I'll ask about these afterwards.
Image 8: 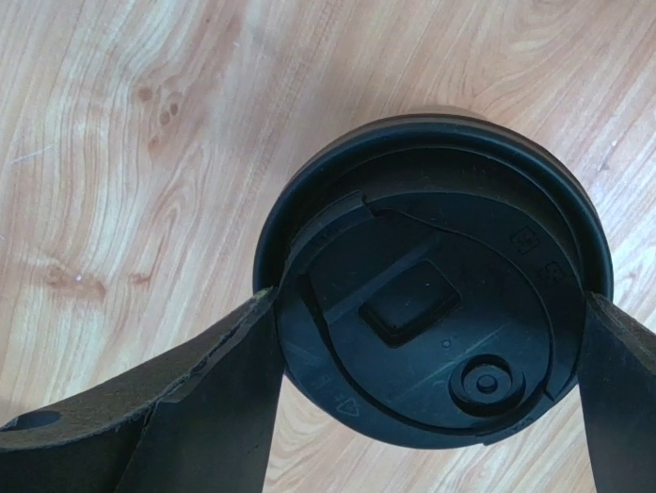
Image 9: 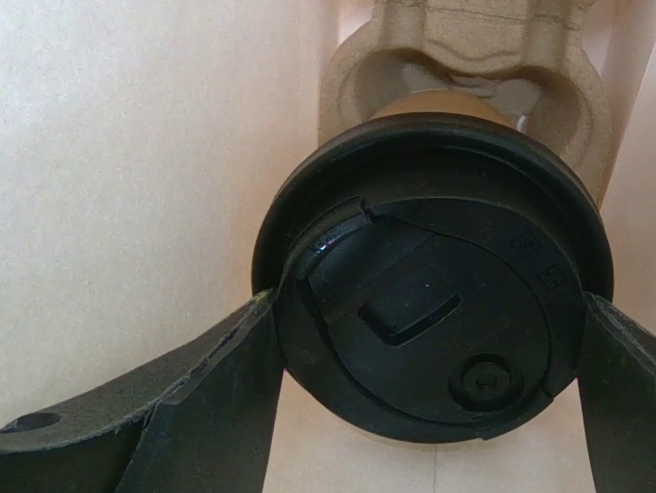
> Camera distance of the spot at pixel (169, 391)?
roughly 9.3 centimeters
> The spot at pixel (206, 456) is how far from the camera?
roughly 10.0 centimeters
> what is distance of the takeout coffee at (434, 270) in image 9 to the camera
roughly 13.1 centimeters
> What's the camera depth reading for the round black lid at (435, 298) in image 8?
roughly 13.6 centimeters
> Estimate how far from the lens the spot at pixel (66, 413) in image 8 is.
roughly 8.5 centimeters
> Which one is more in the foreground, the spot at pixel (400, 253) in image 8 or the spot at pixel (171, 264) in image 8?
the spot at pixel (400, 253) in image 8
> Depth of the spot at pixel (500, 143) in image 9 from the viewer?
roughly 12.9 centimeters
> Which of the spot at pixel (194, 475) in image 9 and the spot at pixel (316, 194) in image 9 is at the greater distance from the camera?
the spot at pixel (316, 194) in image 9
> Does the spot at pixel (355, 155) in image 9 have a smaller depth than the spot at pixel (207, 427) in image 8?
no
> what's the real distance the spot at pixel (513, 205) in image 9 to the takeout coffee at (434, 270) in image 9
roughly 2.2 centimeters
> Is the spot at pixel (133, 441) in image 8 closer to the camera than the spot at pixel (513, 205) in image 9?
yes
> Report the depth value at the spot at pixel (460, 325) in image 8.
roughly 13.8 centimeters
